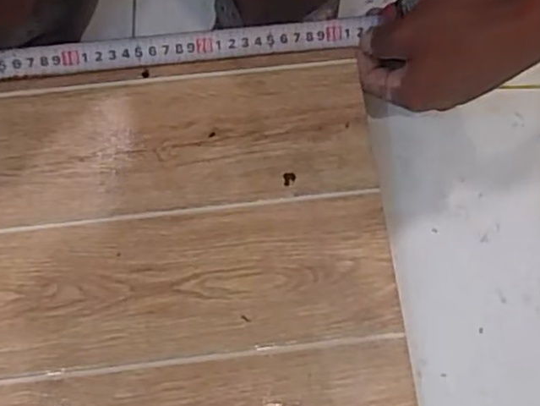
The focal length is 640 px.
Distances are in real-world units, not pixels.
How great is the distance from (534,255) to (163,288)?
10.99 inches

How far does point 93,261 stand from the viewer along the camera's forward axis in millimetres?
437

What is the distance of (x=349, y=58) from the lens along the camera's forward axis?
1.598 ft

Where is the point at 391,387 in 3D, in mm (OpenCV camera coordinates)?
(80, 123, 440)

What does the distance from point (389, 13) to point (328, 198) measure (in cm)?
14.4

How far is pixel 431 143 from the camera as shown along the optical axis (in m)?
0.52

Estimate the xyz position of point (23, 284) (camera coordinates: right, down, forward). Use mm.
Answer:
(-171, 56, 428)

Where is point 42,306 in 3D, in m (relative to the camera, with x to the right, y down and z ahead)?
(-0.156, 0.071, 0.426)

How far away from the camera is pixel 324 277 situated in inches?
17.83

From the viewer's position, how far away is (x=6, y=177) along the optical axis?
17.32 inches

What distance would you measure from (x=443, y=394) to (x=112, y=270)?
248 mm

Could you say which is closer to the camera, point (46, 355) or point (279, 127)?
point (46, 355)

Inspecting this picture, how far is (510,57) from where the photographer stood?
15.98 inches

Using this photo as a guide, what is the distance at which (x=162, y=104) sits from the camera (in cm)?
46.3

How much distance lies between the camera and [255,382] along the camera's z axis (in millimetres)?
436

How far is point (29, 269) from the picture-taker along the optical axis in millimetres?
430

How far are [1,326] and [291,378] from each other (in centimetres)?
20.0

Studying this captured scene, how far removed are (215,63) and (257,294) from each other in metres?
0.17

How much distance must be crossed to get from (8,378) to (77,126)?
18.0cm
